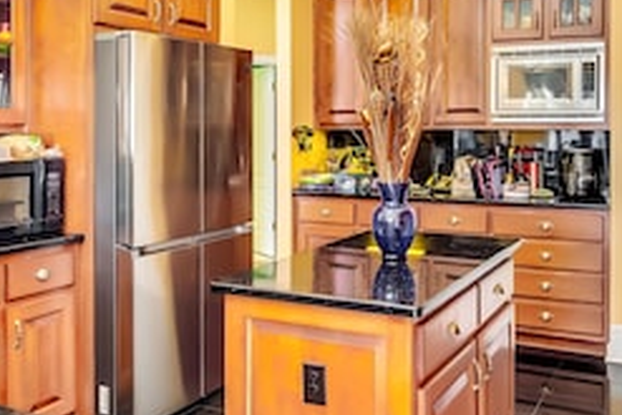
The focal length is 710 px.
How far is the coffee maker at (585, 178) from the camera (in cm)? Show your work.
Opposite edges: (582, 147), (582, 202)
Actual span ≈ 33.8 cm
Apparent span = 202 - 147 = 55 px
Distance from the camera = focal length × actual span / apparent span = 710 × 33.8 / 55 = 436.3 cm
